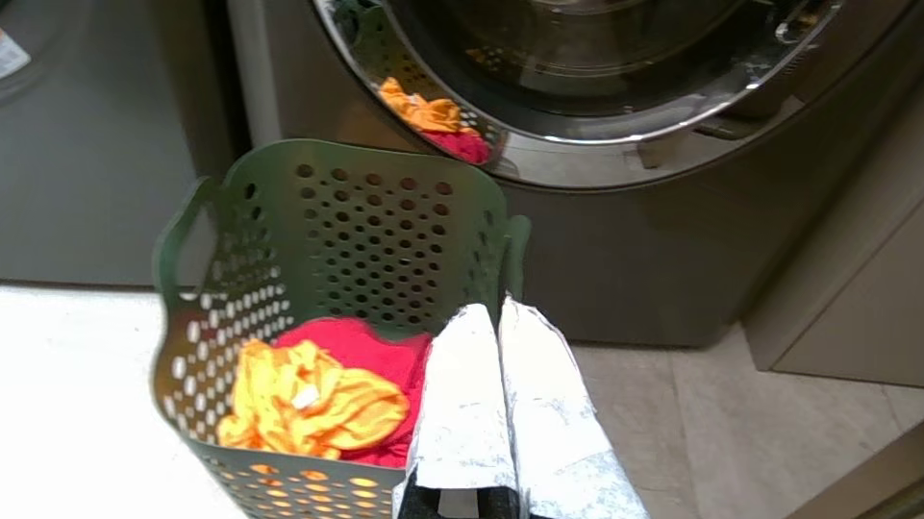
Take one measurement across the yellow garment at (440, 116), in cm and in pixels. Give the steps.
Actual span ≈ 10.3 cm
Opposite edges: (380, 93), (475, 130)
Span in pixels = √((475 − 380)² + (130 − 93)²) = 102 px
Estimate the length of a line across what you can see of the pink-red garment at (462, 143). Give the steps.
Actual span ≈ 6.0 cm
Opposite edges: (438, 131), (489, 157)
Span in pixels = √((489 − 438)² + (157 − 131)²) = 57 px
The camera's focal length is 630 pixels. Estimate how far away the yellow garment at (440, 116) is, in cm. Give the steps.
Depth = focal length × actual span / span in pixels = 630 × 10.3 / 102 = 63.6 cm
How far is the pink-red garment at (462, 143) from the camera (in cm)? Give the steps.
Depth = focal length × actual span / span in pixels = 630 × 6.0 / 57 = 66.3 cm
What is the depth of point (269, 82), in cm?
64.8
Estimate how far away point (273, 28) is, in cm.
59.5
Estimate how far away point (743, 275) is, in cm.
81.5
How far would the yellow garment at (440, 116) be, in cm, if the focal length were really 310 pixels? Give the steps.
Depth = focal length × actual span / span in pixels = 310 × 10.3 / 102 = 31.3 cm
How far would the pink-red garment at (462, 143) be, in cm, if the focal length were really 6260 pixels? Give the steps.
Depth = focal length × actual span / span in pixels = 6260 × 6.0 / 57 = 658.9 cm
